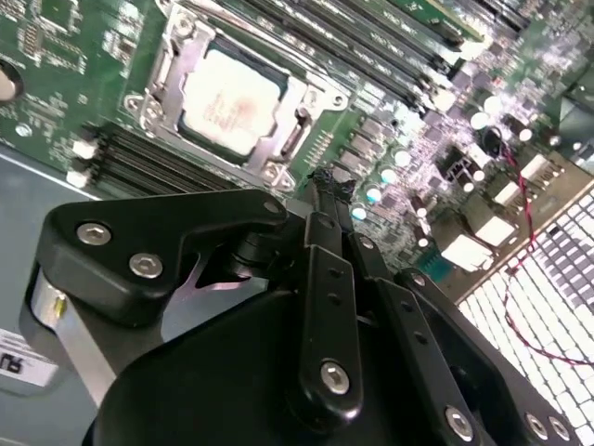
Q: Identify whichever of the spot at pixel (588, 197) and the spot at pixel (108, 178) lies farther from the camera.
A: spot at pixel (108, 178)
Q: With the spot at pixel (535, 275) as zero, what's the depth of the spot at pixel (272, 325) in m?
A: -0.098
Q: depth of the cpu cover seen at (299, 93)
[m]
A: 0.182
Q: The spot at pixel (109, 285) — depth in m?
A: 0.066
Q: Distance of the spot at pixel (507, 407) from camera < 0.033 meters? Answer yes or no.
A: no
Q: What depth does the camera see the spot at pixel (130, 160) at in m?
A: 0.212
